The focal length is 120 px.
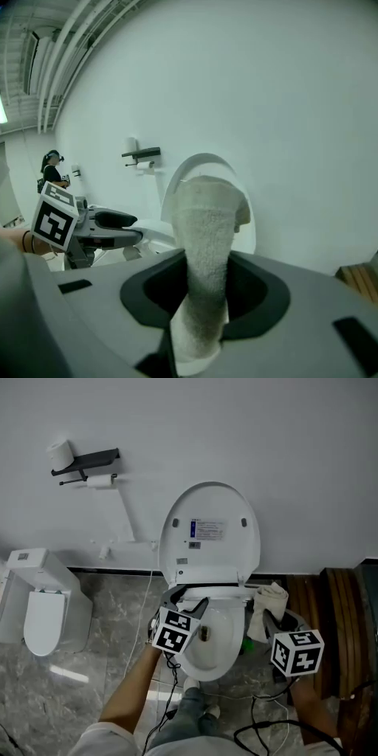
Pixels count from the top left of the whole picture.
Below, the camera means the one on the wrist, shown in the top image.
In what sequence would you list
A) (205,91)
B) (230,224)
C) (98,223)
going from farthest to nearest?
(205,91) → (98,223) → (230,224)

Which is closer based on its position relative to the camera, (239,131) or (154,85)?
(239,131)

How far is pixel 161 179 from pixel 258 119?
2.194 feet

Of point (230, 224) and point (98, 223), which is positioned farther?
point (98, 223)

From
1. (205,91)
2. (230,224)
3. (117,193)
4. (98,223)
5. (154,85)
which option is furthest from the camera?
(117,193)

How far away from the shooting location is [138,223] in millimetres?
241

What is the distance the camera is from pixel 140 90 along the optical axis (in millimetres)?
669

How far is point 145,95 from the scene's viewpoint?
664 mm

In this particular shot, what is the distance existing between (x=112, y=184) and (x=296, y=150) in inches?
58.76

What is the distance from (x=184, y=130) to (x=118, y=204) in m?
1.088

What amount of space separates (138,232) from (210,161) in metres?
0.375

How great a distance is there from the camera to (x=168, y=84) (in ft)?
1.881

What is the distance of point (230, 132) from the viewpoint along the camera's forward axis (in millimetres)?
518

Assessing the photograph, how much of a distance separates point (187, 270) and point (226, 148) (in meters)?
0.570

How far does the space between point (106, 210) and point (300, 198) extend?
763mm

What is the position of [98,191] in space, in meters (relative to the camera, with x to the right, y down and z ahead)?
(-1.161, 0.025, 1.398)

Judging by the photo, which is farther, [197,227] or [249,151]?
[249,151]

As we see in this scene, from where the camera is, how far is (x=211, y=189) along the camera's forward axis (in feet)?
0.306

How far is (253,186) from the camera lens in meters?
0.547

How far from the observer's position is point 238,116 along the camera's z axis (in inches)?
18.80

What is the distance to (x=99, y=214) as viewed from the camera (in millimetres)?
225

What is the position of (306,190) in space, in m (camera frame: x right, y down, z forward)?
(0.567, 0.004, 0.419)

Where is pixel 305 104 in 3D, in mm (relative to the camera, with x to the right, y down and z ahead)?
(487, -383, 311)
